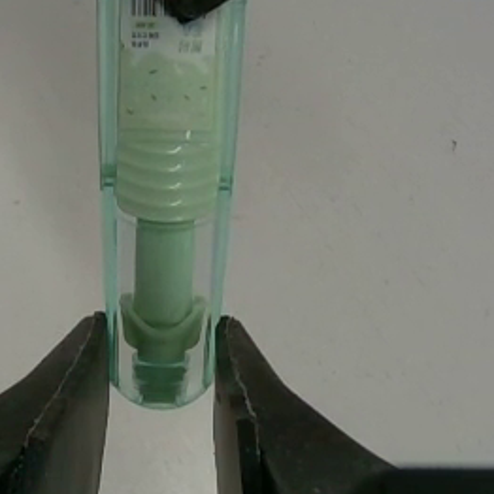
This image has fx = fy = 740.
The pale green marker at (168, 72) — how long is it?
72 mm.
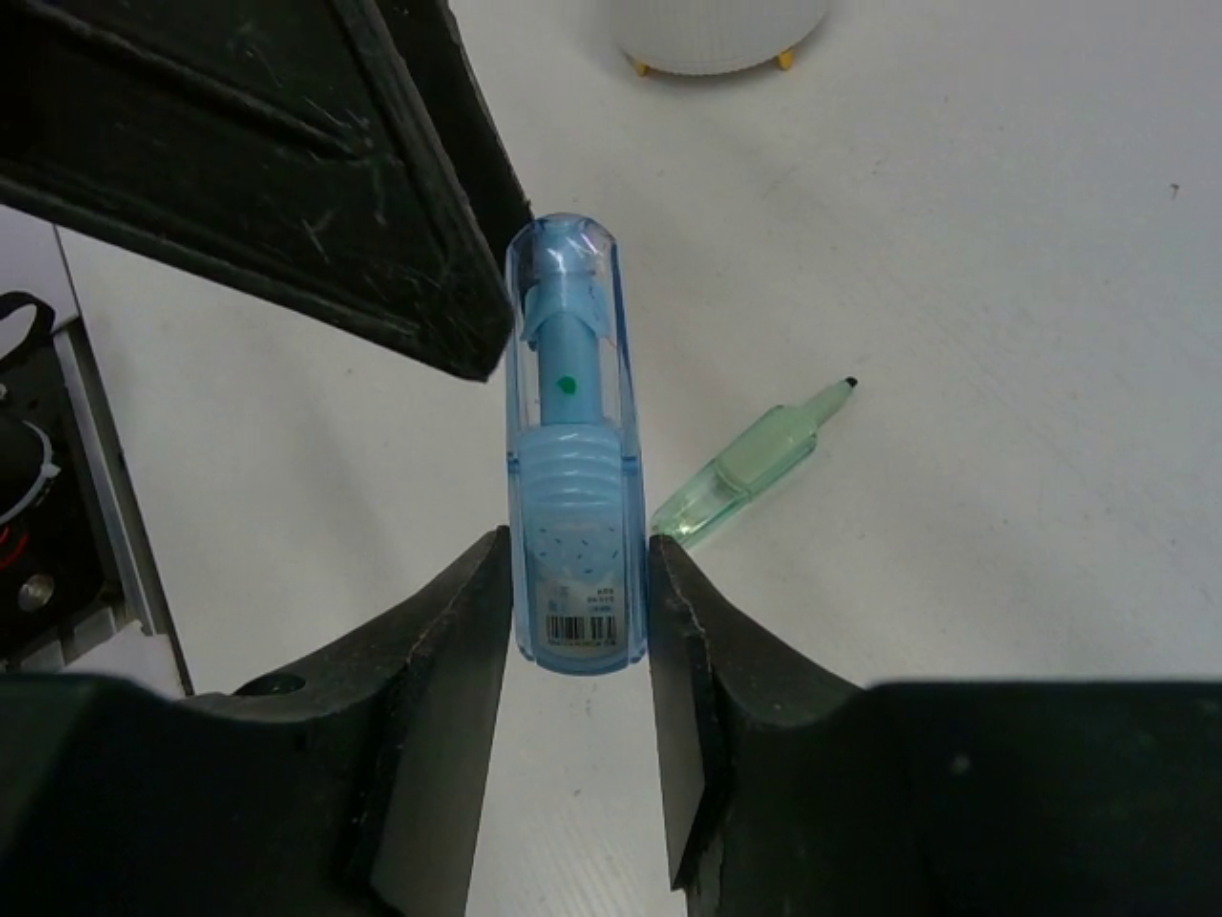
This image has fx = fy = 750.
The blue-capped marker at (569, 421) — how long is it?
87 mm.
